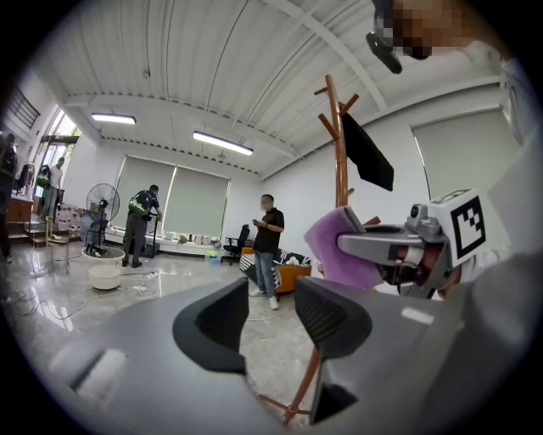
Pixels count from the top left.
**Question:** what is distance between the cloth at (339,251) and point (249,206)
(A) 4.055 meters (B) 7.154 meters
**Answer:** A

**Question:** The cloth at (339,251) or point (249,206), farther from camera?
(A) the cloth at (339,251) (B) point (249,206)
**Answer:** B

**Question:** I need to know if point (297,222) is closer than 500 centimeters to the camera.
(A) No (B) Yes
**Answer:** B

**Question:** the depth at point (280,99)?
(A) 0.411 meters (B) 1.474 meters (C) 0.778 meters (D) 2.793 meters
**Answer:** B

